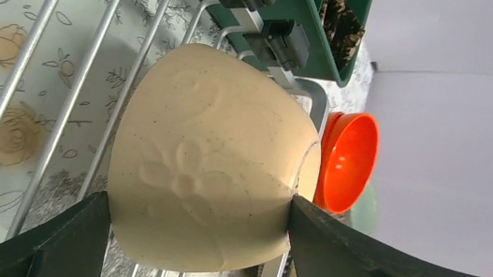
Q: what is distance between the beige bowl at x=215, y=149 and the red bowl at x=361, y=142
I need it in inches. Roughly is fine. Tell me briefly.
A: About 13 in.
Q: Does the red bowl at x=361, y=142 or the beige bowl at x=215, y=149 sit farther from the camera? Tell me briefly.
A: Probably the red bowl.
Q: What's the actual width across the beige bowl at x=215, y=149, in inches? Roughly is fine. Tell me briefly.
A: Probably around 3 in.
